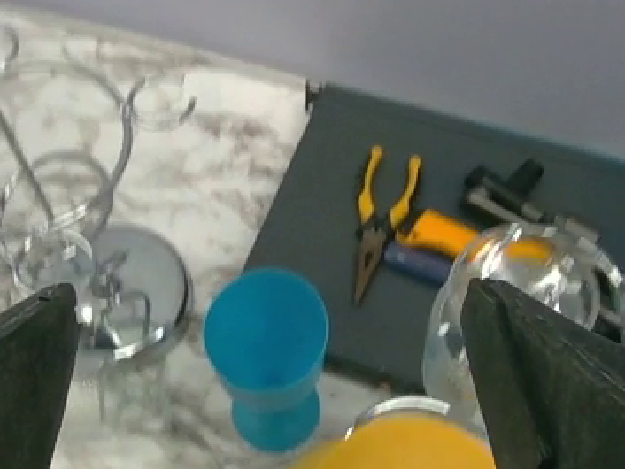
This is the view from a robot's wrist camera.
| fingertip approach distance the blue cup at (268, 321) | 0.183 meters |
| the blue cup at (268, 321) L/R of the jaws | left |
